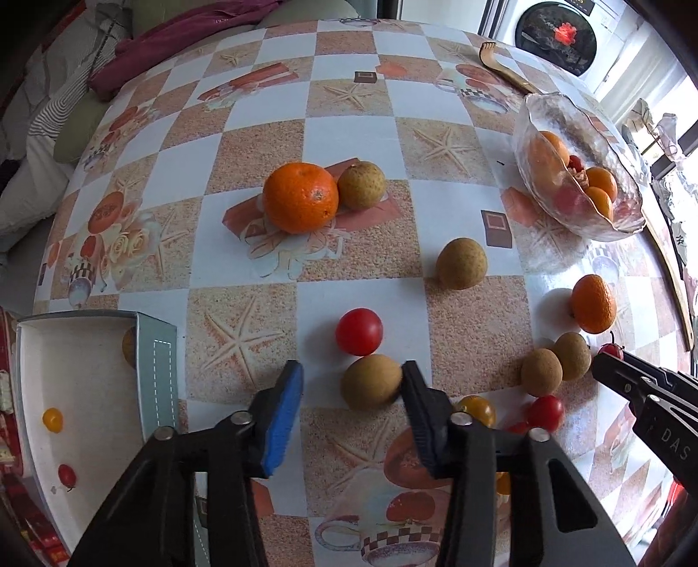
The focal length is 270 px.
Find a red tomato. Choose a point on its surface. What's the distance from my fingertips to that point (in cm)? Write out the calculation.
Where the fingertips would meet: pixel (350, 367), depth ≈ 13.1 cm
Red tomato: pixel (360, 327), depth ≈ 11.4 cm
Ahead = object depth − fingertip depth = 11.4 − 13.1 = -1.7 cm
Right of the fingertips ≈ 0.4 cm
Down from the fingertips ≈ -2.2 cm
Straight-line distance = √(ahead² + right² + down²) = √((-1.7)² + 0.4² + (-2.2)²) = 2.8 cm
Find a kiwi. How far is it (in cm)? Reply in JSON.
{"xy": [573, 353], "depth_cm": 10.6}
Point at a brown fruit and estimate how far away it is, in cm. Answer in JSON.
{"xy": [541, 369], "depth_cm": 10.6}
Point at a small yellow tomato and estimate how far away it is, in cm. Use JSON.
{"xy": [478, 406], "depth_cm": 10.5}
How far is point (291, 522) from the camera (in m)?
0.10
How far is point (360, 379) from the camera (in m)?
0.10
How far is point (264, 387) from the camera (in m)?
0.12
